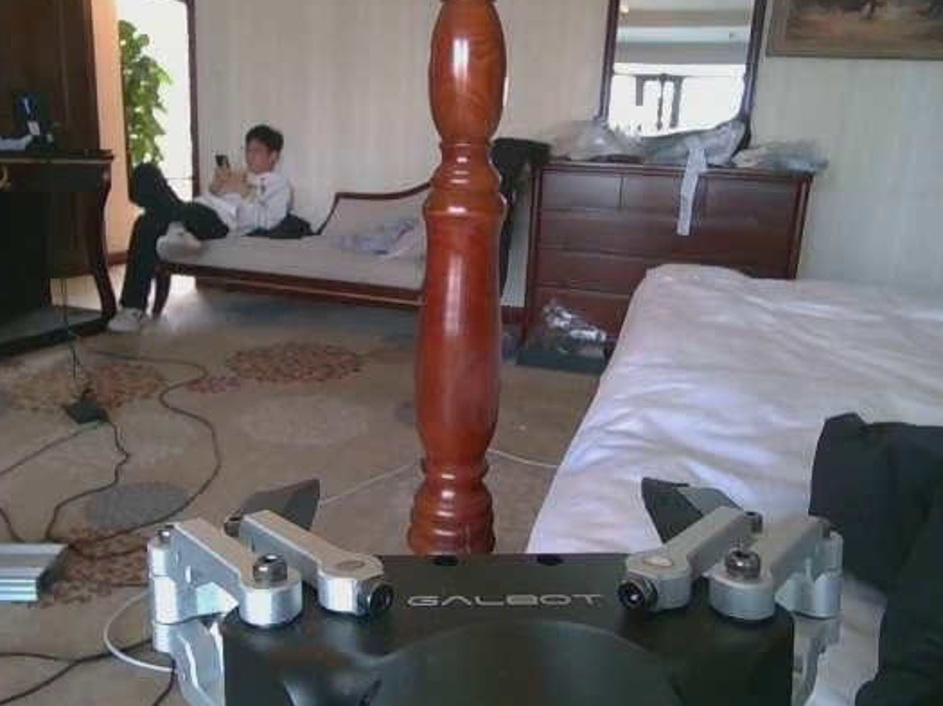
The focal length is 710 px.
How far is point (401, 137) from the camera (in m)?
3.877
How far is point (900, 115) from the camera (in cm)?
316.4
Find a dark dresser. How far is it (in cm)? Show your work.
Pixel: (604, 227)
Edges: (531, 246), (798, 258)
Size in pixels = sqrt((798 - 531)**2 + (258 - 246)**2) = 267 px
True size ~ 114.5 cm
Distance from the camera = focal length * true size / size in pixels = 710 * 114.5 / 267 = 304.5 cm
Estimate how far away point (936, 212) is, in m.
3.202
